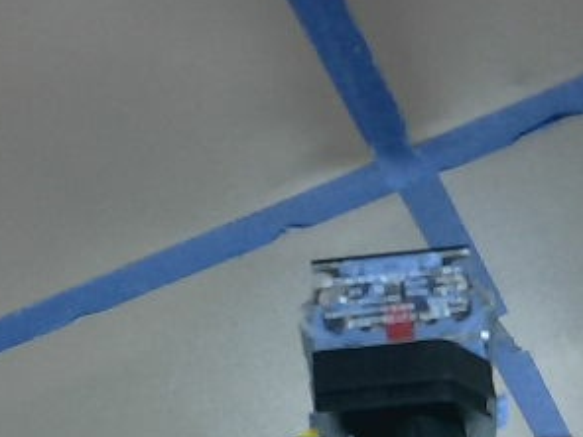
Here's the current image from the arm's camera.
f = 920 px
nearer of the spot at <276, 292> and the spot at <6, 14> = The spot at <6, 14>
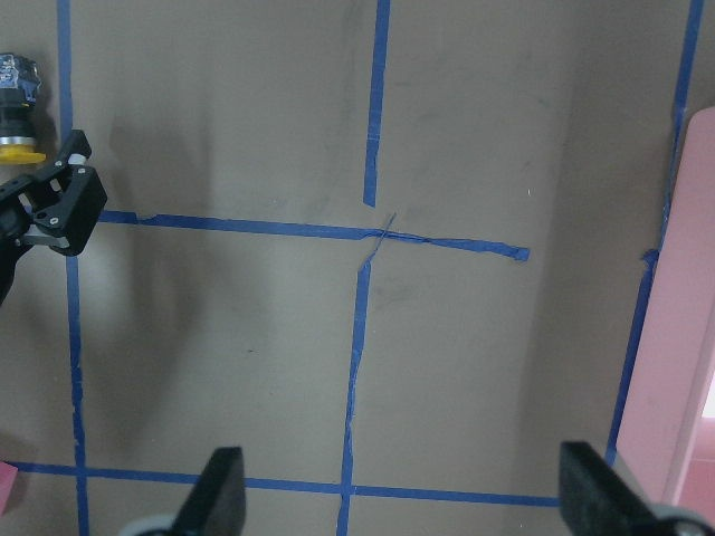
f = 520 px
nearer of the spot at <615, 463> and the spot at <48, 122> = The spot at <48, 122>
